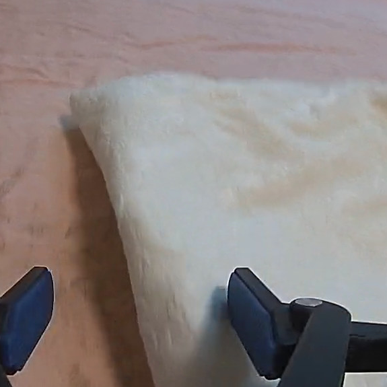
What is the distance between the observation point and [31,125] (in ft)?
0.961

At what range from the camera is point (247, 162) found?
24.2 centimetres

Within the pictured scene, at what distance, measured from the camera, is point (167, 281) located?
0.579 feet

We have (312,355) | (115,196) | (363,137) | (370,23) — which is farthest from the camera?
(370,23)

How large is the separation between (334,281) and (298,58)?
0.979ft

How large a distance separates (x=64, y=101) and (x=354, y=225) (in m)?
0.199

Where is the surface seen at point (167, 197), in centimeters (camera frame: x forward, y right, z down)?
(21.0, -1.1, 0.2)

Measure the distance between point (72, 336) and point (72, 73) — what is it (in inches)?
8.72

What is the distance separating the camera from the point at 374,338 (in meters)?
0.100

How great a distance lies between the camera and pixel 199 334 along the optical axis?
0.526 feet

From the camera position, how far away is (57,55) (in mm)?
375

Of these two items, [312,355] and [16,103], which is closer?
[312,355]

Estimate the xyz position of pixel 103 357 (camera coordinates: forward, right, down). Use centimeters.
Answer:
(18.5, -3.4, 6.4)

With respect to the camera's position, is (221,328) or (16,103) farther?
(16,103)

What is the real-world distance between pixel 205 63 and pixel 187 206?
0.231 metres

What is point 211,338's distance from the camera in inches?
6.27

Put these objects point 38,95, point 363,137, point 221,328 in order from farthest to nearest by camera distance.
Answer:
point 38,95
point 363,137
point 221,328

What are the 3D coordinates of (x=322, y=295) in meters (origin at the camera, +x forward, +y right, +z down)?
(0.191, 0.051, 0.040)

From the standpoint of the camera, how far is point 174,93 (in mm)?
265

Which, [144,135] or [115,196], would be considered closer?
[115,196]

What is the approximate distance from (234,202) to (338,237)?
0.169 ft

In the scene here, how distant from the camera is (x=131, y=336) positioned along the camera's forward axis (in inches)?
7.65

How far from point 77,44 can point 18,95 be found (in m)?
0.097
